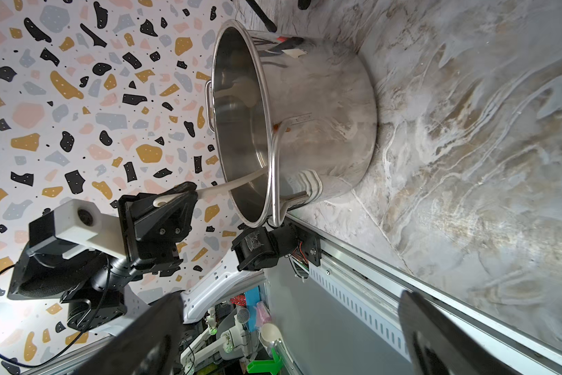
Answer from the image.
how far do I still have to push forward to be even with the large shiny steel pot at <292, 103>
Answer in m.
approximately 0.181 metres
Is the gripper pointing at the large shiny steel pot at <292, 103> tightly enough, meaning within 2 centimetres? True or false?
false
